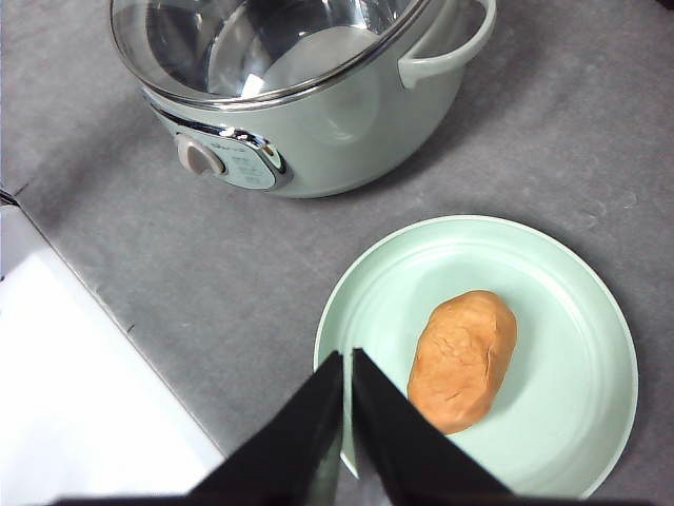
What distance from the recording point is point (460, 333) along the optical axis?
28.1cm

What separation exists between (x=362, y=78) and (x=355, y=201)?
13.1cm

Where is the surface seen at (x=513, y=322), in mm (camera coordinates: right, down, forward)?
(103, 43, 295)

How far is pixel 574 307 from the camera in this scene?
31.5 cm

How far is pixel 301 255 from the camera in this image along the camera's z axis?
389mm

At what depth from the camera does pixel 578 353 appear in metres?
0.308

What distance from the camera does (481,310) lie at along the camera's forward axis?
0.285 m

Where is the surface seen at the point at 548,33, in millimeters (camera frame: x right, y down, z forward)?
(170, -183, 402)

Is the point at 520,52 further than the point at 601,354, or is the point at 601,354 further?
the point at 520,52

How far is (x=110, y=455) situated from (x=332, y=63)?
369 mm

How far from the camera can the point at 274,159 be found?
0.320 metres

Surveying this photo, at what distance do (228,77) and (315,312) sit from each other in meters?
0.219

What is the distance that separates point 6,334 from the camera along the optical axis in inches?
17.09

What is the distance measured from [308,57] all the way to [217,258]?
0.646ft

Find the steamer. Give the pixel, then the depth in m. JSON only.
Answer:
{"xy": [306, 95], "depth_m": 0.275}

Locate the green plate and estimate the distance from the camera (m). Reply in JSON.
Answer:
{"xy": [563, 306], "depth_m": 0.320}

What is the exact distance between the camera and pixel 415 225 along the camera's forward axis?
344 mm

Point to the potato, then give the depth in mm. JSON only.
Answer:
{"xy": [462, 359], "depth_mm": 276}

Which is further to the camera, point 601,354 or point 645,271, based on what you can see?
point 645,271

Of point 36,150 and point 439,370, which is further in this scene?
point 36,150
